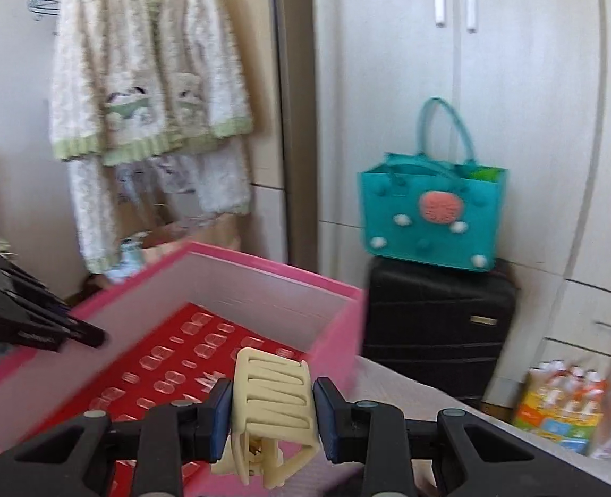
- farther object (the surface at [346, 192] | the fleecy robe @ [149, 64]): the surface at [346, 192]
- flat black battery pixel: not found
